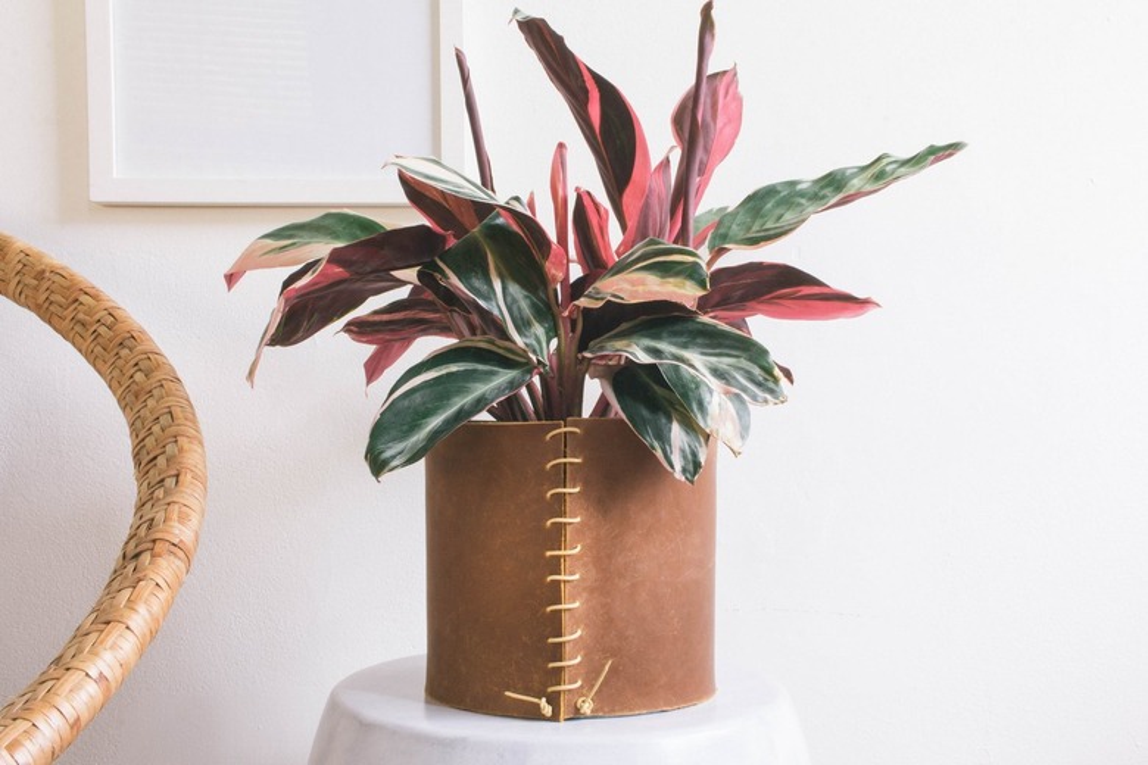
Query: From this vantage point, how far off is the pink leaf near column 596, row 118, in inches? A rough figure will do. Just the number.
Result: 37
